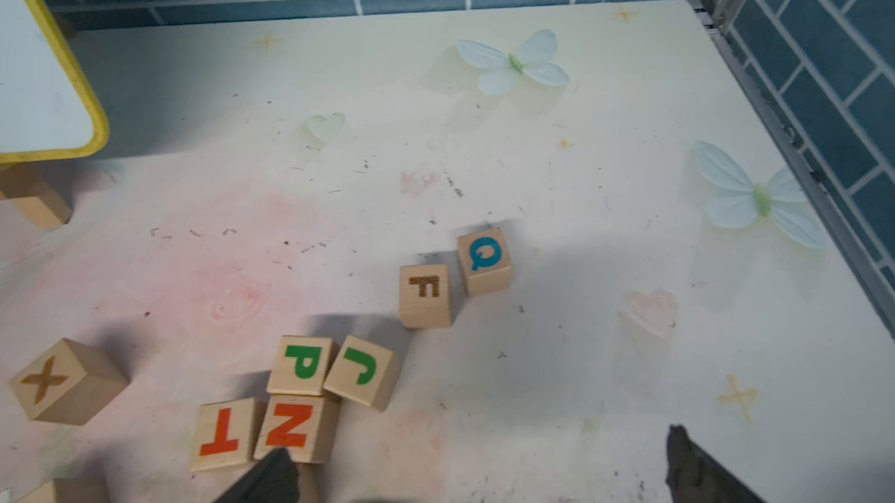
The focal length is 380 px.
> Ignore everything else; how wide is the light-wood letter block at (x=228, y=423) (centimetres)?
3.1
